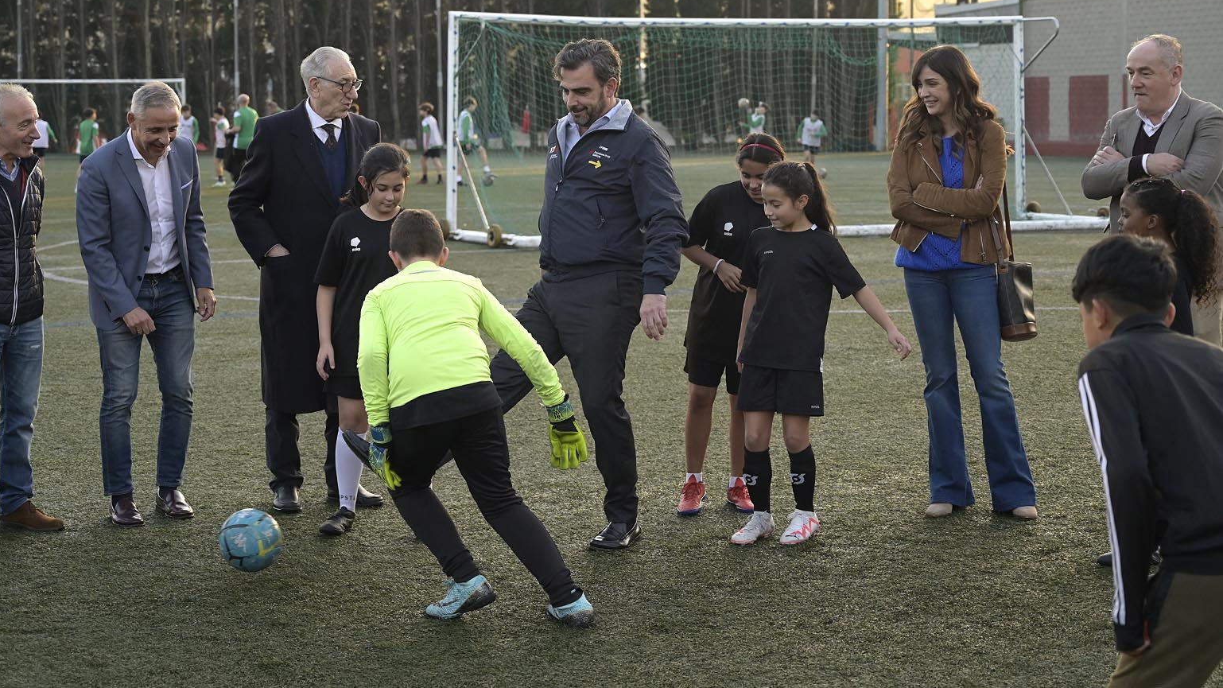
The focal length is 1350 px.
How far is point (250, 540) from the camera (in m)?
5.023
